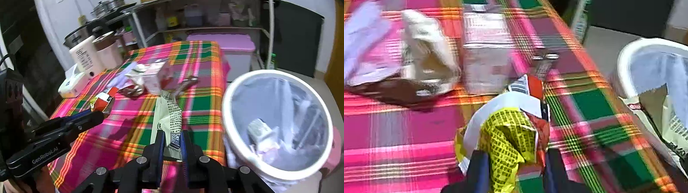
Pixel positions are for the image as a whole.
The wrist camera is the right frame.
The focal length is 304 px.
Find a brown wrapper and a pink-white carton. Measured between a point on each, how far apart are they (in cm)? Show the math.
Brown wrapper: at (400, 94), depth: about 22.1 cm
Pink-white carton: at (487, 51), depth: about 22.9 cm
Difference in the image plane: about 7.4 cm
Depth difference = 22.9 - 22.1 = 0.8 cm
Straight-line distance = sqrt(difference in the image plane^2 + depth difference^2) = sqrt(7.4^2 + 0.8^2) = 7.4 cm
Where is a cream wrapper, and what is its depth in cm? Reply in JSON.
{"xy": [426, 51], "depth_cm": 22.0}
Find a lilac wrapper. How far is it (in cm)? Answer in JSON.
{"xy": [348, 47], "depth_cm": 23.6}
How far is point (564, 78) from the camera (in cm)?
29.5
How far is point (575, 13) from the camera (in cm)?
110.5
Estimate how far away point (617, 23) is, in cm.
147.1
